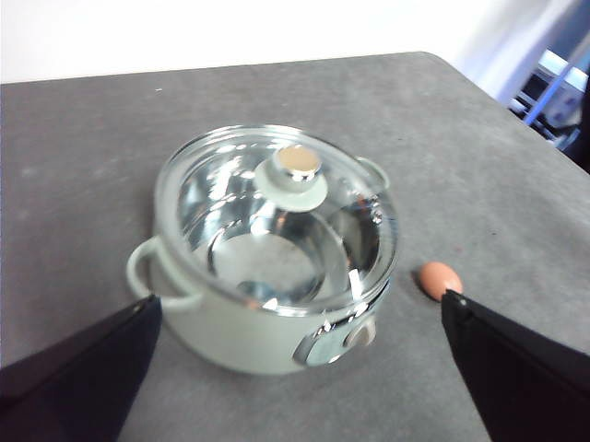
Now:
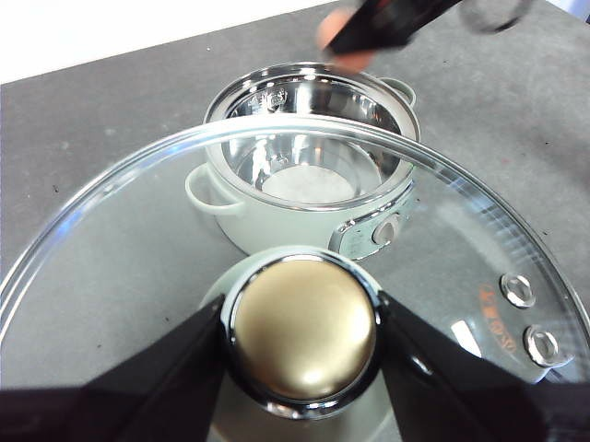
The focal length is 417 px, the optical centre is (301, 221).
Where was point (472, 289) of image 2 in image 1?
[434, 394]
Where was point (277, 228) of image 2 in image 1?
[239, 328]
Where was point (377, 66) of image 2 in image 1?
[336, 135]
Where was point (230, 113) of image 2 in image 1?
[188, 176]
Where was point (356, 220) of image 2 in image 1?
[331, 325]
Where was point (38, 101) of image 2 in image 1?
out of view
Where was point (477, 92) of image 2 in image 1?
[430, 174]
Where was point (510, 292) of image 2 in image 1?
hidden
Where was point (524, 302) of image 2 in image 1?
hidden
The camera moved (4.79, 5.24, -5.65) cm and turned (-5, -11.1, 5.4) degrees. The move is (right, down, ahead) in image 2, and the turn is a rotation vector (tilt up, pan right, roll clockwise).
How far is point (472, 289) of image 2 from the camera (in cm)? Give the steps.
In image 1: (434, 394)
Lens distortion: small
Corrected for the turn = (434, 394) rotated by (5, 11.1, -5.4) degrees = (540, 348)
Parallax in x = 540 - 472 = 68 px
Pixels from centre = 540 - 301 = 239 px
Depth = (focal length · move right - pixels from centre · move ahead) / parallax = (417 · 4.79 - 239 · (-5.65)) / 68 = (1997.43 - (-1350.35)) / 68 = 3347.78 / 68 = 49.2 cm
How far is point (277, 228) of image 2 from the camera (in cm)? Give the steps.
In image 1: (239, 328)
Lens distortion: small
Corrected for the turn = (239, 328) rotated by (5, 11.1, -5.4) degrees = (329, 291)
Parallax in y = 291 - 228 = 63 px
Pixels from centre = 291 - 221 = 70 px
Depth = (focal length · move down - pixels from centre · move ahead) / parallax = (417 · 5.24 - 70 · (-5.65)) / 63 = (2185.08 - (-395.5)) / 63 = 2580.58 / 63 = 41.0 cm
